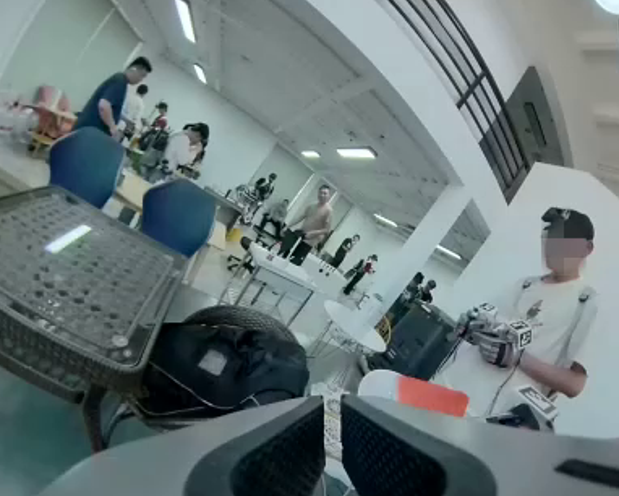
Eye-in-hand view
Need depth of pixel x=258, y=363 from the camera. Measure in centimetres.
79.1 cm.
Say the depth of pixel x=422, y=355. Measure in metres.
2.118 m.
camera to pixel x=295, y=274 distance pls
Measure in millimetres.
2422 mm.
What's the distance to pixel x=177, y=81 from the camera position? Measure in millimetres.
5453 mm.
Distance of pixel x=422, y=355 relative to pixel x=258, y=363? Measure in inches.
77.4 in.
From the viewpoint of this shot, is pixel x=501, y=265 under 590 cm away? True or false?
True.
